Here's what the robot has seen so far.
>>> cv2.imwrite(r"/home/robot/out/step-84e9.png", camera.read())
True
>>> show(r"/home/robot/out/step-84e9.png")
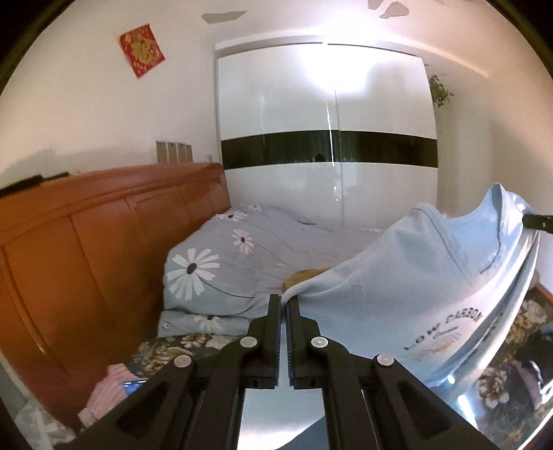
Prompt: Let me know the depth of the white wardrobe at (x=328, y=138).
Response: 1.51 m

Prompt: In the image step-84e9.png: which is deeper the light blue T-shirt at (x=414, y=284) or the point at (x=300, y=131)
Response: The point at (x=300, y=131)

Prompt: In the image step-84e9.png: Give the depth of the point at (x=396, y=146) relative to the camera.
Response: 1.50 m

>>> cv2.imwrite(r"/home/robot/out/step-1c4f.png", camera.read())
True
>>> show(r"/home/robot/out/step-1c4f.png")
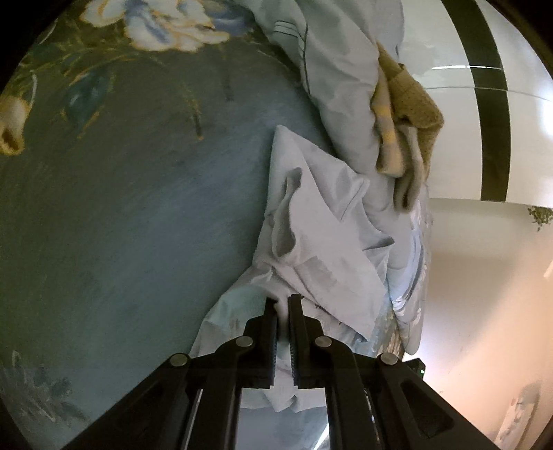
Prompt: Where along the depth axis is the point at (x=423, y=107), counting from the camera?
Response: 0.21 m

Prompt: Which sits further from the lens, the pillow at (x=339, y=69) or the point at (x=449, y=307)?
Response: The point at (x=449, y=307)

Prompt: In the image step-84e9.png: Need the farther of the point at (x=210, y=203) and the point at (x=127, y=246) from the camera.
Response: The point at (x=210, y=203)

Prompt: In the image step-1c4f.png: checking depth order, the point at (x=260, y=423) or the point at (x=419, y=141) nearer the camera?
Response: The point at (x=260, y=423)

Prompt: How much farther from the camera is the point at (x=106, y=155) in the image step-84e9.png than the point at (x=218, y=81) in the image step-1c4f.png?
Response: 0.41 m

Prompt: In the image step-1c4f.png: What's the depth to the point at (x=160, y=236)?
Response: 0.12 m

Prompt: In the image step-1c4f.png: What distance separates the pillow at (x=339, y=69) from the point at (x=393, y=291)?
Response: 0.54 m

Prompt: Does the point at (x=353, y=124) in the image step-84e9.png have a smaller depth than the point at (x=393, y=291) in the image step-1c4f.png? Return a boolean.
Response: False

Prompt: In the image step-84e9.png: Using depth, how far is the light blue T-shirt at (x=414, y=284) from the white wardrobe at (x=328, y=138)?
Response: 1.63 m

